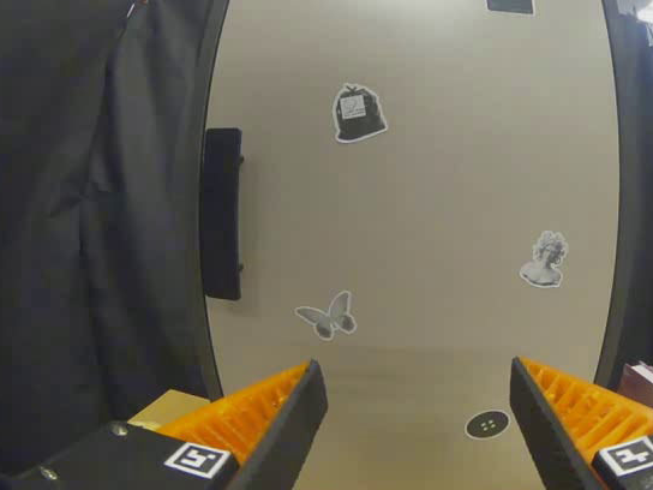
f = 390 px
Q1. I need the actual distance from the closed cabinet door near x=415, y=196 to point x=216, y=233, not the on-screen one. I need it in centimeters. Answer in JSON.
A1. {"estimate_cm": 15.3}

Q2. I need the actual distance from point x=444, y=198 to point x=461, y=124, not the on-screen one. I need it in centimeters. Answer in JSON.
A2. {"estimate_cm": 6.5}

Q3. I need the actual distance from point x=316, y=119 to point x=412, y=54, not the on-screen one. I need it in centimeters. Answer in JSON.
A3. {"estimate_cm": 9.2}

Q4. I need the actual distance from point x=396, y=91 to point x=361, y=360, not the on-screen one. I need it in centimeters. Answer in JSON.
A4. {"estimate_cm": 24.1}

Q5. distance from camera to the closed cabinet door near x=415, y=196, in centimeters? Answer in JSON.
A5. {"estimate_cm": 27.5}

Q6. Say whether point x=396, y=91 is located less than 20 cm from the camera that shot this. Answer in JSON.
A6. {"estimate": false}

